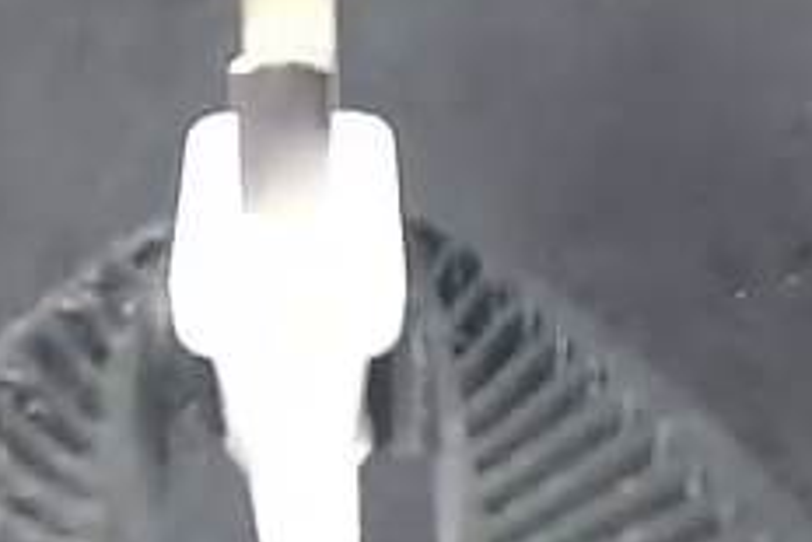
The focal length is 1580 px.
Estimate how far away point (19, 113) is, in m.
0.163
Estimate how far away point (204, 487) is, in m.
0.164
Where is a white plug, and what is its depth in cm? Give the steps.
Location: (292, 197)
Edge pixels: (169, 290), (404, 290)
Apparent size = 404 - 169 = 235 px
Real size ≈ 1.7 cm
Distance = focal length * real size / apparent size = 1580 * 1.7 / 235 = 11.4 cm
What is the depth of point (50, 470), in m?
0.096
